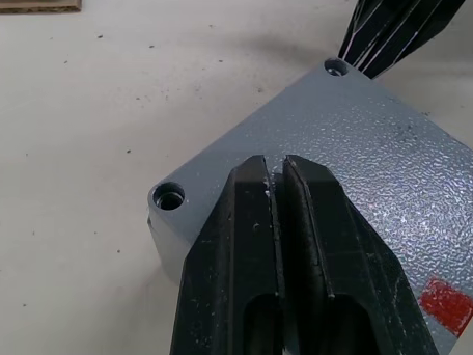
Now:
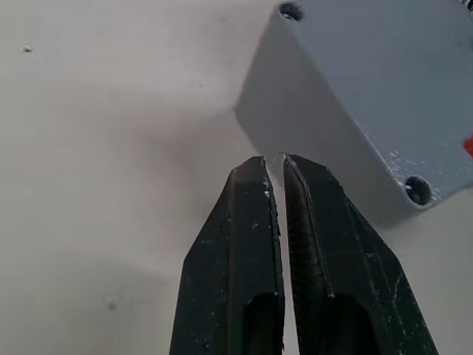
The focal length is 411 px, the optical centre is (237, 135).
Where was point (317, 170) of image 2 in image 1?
on the gripper
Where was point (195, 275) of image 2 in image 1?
on the gripper
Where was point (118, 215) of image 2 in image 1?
out of view
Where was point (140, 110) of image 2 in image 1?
[52, 316]
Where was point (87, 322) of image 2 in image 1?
out of view
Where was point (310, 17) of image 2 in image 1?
[198, 181]
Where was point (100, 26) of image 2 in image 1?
out of view
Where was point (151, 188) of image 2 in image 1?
out of view
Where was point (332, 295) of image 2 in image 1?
on the gripper
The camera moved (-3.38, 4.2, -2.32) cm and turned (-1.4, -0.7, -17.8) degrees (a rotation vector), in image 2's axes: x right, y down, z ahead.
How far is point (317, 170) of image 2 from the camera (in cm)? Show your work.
In image 1: it moves with the camera, so can't triangulate
Depth ≈ 8.5 cm
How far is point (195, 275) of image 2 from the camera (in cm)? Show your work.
In image 1: it moves with the camera, so can't triangulate
Depth ≈ 6.4 cm
